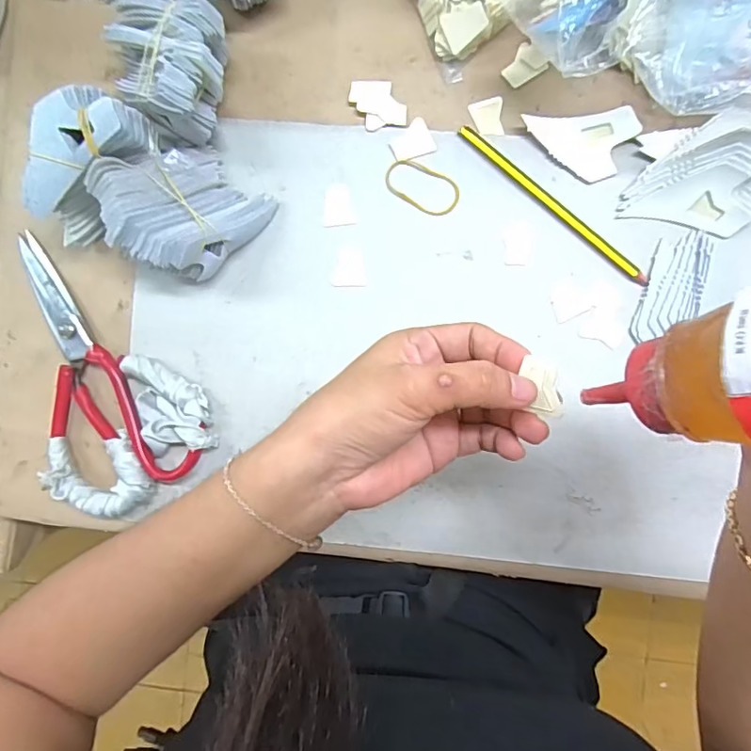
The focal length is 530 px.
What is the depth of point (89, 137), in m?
0.334
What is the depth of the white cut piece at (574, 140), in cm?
36.6
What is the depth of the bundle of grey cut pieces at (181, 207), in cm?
36.0
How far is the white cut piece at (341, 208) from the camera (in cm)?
38.2
